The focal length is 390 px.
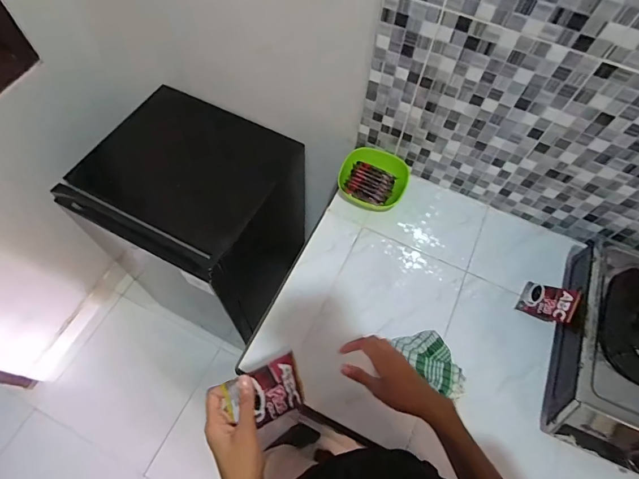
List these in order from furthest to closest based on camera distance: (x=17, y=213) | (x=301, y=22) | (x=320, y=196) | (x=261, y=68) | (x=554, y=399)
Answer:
(x=17, y=213), (x=320, y=196), (x=261, y=68), (x=301, y=22), (x=554, y=399)

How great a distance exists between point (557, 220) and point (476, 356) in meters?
0.356

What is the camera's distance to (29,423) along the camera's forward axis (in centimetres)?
136.2

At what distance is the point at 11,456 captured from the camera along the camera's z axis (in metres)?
1.328

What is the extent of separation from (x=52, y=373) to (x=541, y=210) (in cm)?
165.7

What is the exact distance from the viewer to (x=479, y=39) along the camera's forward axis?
62.3cm

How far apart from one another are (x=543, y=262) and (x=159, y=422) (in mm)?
1386

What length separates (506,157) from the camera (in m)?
0.779

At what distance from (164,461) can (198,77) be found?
4.209ft

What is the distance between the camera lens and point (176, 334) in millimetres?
1568

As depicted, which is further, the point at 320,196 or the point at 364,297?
the point at 320,196

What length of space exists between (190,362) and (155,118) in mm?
1021

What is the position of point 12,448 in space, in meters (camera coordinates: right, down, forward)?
(-1.064, 0.727, 1.336)

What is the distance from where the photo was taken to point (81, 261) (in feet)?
4.940

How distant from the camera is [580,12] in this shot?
0.532 m

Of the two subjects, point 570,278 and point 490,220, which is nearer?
point 570,278

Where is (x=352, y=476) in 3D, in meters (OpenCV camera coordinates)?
(0.053, 0.381, 0.618)

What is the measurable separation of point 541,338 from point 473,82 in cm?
50.1

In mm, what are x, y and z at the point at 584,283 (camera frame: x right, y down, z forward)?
(500, 83, 727)

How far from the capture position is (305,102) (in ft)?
3.279

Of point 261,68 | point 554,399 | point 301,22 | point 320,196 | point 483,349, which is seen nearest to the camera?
point 554,399

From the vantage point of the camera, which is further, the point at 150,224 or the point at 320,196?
the point at 320,196

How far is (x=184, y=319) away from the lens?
1.586 metres
